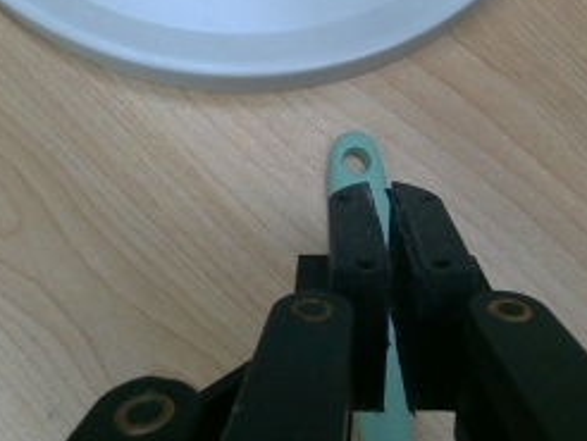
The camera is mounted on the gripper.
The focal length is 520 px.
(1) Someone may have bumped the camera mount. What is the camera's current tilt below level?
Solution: Around 85 degrees.
